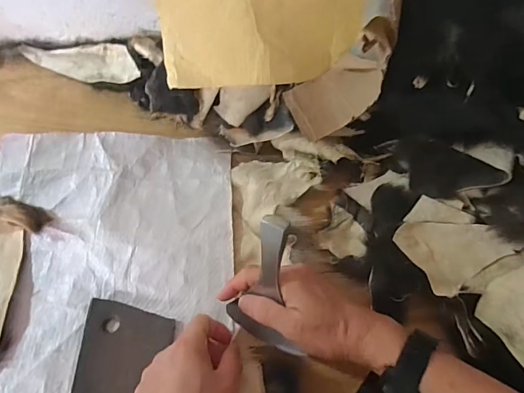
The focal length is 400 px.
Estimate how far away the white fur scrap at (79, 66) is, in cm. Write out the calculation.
Endpoints: (28, 60), (134, 60)
True size ≈ 16.0 cm
Size in the image = 134 - 28 = 106 px
Distance from the camera = focal length · true size / size in the image = 400 · 16.0 / 106 = 60.4 cm
